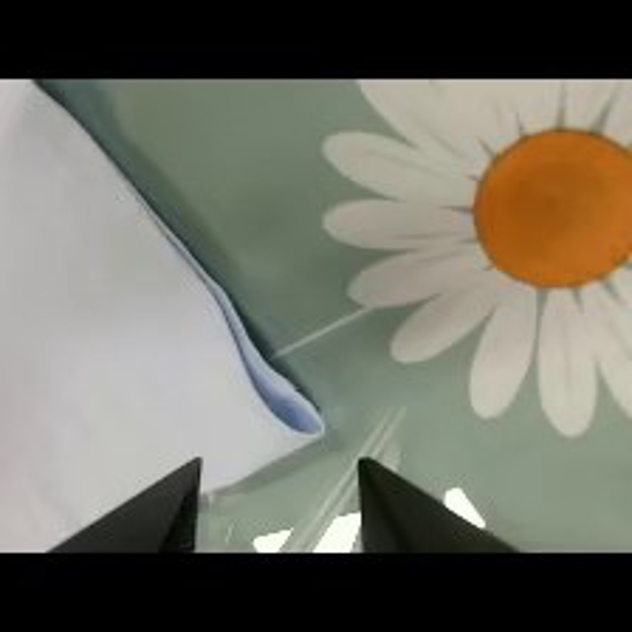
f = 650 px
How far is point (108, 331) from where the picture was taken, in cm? 27.0 cm or so.
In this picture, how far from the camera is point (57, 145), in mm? Maybe 233 mm.
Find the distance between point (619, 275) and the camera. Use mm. The depth is 161 mm.
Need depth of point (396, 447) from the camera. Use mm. 225 mm.
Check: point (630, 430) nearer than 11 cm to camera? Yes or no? no
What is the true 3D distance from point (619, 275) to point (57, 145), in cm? I'd say 18.7 cm.
